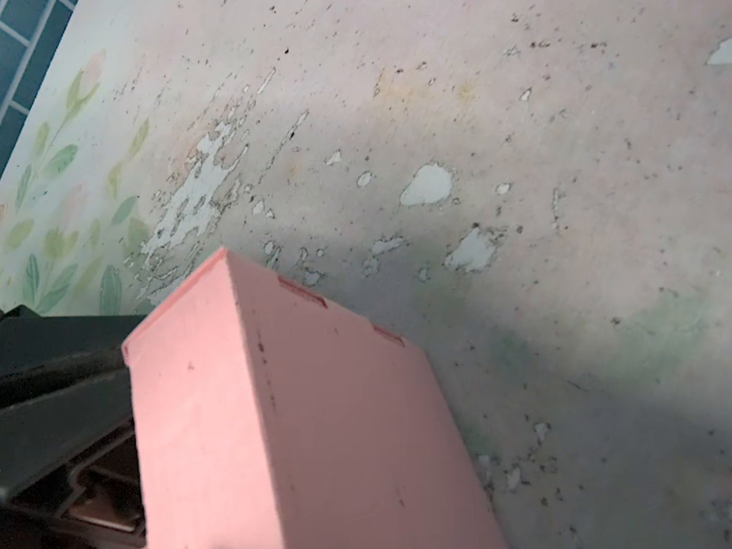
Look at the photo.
Prompt: What's the depth of the box at (336, 458) in this frame, in cm?
Response: 11.0 centimeters

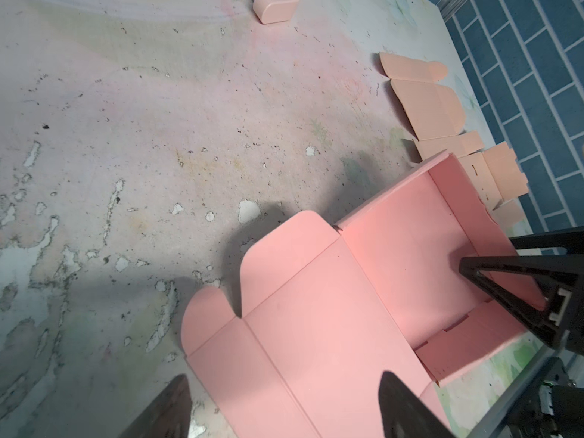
Prompt: What's the depth of the surface at (274, 389) in this frame, in cm?
Response: 15.5 centimeters

